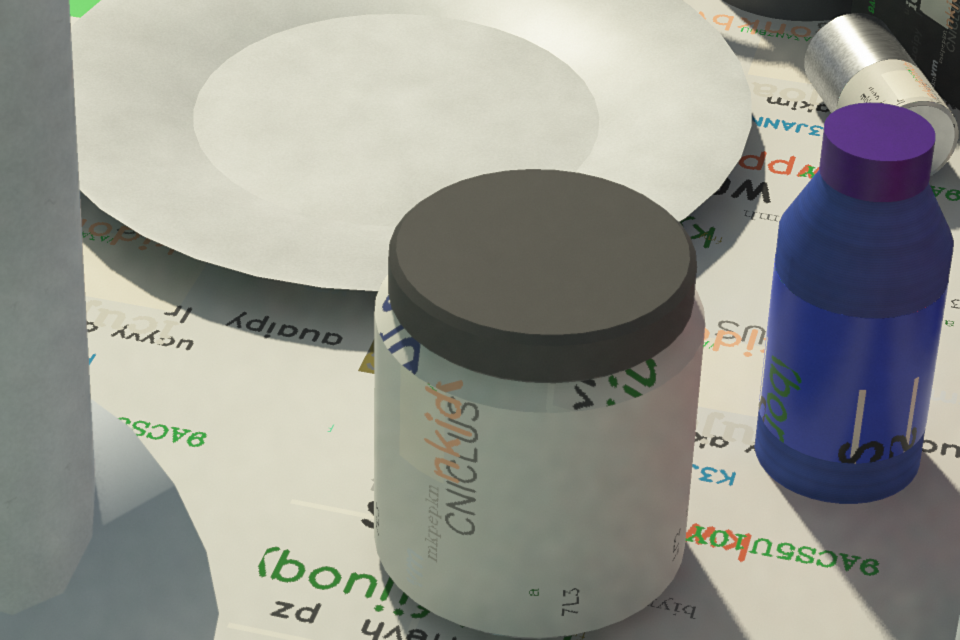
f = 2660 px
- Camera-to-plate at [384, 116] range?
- Approximately 91.9 cm.
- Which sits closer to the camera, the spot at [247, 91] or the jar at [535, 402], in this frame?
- The jar at [535, 402] sits closer.
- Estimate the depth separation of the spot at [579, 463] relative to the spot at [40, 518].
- About 17.6 cm.
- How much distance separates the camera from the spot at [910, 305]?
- Close to 72.3 cm.
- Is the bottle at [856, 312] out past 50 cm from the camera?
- yes
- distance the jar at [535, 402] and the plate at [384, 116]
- They're about 27.8 cm apart.
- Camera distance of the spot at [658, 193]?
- It's 86.8 cm away.
